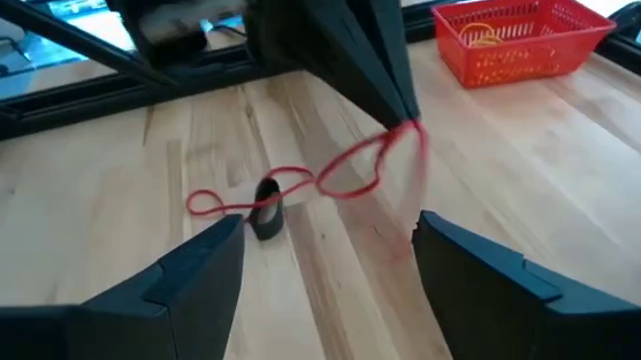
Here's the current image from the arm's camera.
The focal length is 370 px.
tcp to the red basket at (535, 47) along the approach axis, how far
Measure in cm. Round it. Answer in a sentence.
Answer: The axial distance from the jaws to the red basket at (535, 47) is 30 cm.
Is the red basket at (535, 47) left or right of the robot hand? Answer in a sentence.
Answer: For alignment with the red basket at (535, 47), the direction of travel is right.
